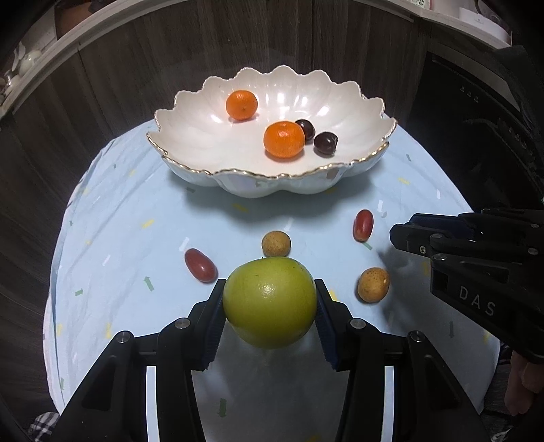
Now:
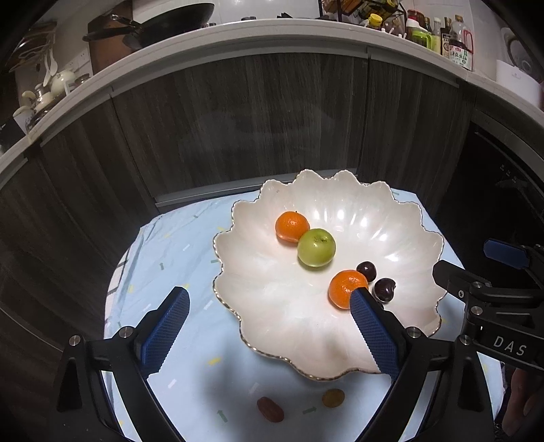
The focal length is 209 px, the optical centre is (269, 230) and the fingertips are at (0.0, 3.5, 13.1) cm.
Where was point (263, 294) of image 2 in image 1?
[201, 156]
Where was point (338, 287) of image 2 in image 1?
[273, 133]
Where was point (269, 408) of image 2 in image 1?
[198, 263]
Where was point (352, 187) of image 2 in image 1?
[291, 78]
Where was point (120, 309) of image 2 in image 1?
[73, 210]
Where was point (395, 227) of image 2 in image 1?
[337, 104]
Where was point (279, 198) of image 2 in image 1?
[221, 91]
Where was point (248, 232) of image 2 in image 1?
[191, 115]
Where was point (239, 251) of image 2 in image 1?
[181, 126]
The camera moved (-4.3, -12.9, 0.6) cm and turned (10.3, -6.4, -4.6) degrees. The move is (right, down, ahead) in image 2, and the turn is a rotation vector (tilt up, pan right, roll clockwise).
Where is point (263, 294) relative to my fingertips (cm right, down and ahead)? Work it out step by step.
Match in image 1: (201, 156)
Lens distortion: too large to triangulate
Depth by eye ≈ 24.6 cm
Right of the camera ≈ -0.7 cm
Down from the camera ≈ 7.8 cm
Offset = (right, down, depth) - fingertips = (-0.7, 7.8, 24.6) - (0.0, 3.5, 13.1) = (-0.7, 4.3, 11.5) cm
Between the fingers? no
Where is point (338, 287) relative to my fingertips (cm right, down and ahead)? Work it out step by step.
Match in image 1: (273, 133)
Lens distortion: too large to triangulate
Depth by eye ≈ 21.6 cm
Right of the camera ≈ 7.7 cm
Down from the camera ≈ 6.2 cm
Offset = (right, down, depth) - fingertips = (7.7, 6.2, 21.6) - (0.0, 3.5, 13.1) = (7.7, 2.7, 8.5) cm
Between the fingers? no
